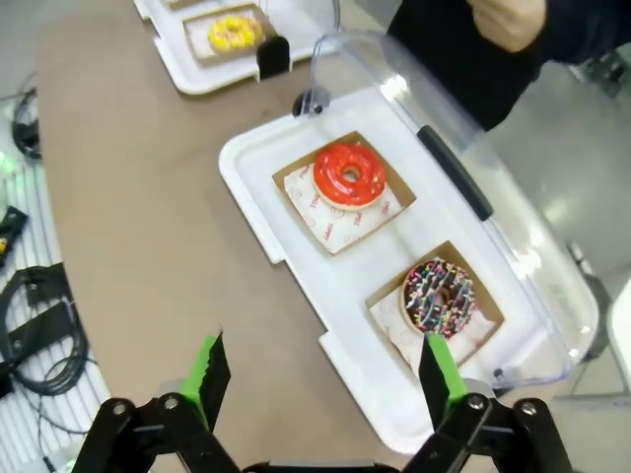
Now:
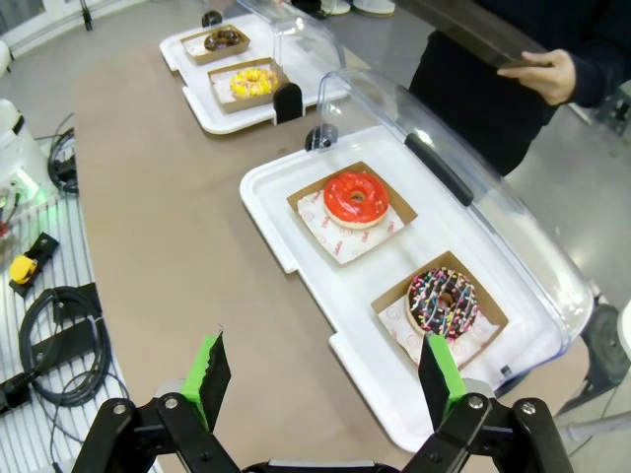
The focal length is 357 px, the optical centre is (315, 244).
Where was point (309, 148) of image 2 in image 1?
[297, 113]
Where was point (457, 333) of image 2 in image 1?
[453, 332]
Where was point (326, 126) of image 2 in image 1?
[318, 90]
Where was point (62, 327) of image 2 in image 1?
[37, 311]
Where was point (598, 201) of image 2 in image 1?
[586, 162]
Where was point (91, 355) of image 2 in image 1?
[69, 339]
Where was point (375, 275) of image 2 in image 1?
[368, 263]
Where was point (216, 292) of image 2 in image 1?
[196, 283]
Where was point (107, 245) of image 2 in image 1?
[76, 230]
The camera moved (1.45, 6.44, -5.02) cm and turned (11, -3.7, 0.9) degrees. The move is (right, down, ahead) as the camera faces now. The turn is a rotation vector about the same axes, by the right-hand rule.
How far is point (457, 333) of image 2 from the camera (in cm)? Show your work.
Match in image 1: (453, 332)
Lens distortion: too large to triangulate
Depth ≈ 40.3 cm
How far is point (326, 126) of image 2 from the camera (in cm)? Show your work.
Match in image 1: (318, 90)
Lens distortion: too large to triangulate
Depth ≈ 51.8 cm
